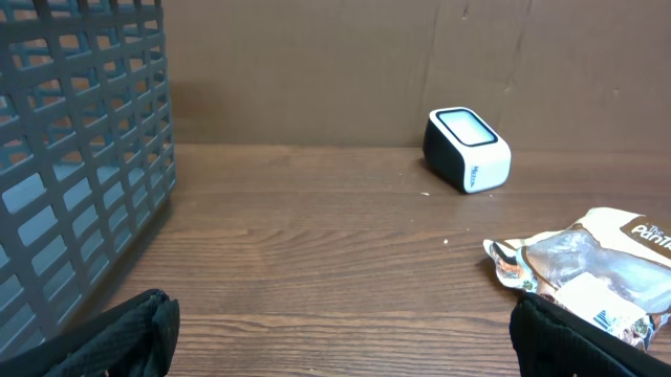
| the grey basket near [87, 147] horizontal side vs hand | Left. |
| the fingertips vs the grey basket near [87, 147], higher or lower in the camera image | Lower. |
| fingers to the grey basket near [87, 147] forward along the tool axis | 6.0 inches. |
